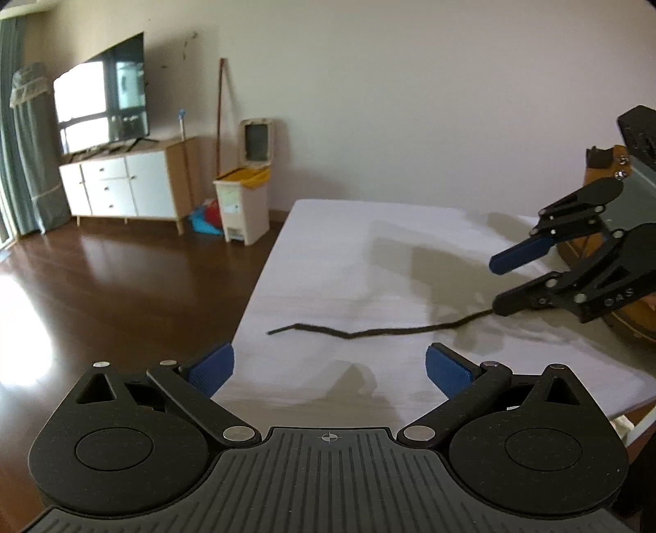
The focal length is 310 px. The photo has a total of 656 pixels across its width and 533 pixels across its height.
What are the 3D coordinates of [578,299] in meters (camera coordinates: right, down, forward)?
(0.160, 0.019, 0.149)

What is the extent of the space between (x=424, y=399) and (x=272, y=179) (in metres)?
1.73

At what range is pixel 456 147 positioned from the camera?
4.620ft

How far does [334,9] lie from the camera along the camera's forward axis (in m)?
1.14

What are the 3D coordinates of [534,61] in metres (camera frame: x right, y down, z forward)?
(1.030, -1.043, 1.009)

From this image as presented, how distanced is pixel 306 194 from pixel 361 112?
0.57 metres

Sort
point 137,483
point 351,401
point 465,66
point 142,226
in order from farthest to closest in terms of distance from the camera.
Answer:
point 142,226, point 465,66, point 351,401, point 137,483

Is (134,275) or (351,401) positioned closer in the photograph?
(351,401)

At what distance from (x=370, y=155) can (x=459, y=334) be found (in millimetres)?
1484

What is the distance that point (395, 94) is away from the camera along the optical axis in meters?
1.34

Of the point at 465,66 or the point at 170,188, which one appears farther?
the point at 170,188

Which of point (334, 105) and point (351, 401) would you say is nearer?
point (351, 401)

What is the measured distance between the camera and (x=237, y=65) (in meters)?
1.39

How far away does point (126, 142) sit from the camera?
166.2 cm

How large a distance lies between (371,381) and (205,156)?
6.242 feet

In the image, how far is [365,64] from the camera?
1.28m

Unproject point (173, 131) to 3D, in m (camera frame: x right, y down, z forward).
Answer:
(-1.014, -0.900, 1.678)

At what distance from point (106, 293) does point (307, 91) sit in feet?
4.90

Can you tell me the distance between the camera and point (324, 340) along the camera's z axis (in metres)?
0.22

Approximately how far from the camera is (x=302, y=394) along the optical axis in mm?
179

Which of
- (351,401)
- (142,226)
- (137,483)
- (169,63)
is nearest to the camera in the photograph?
(137,483)

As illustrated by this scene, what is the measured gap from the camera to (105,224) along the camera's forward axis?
199.3 cm

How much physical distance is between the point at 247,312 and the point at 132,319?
123.1 centimetres
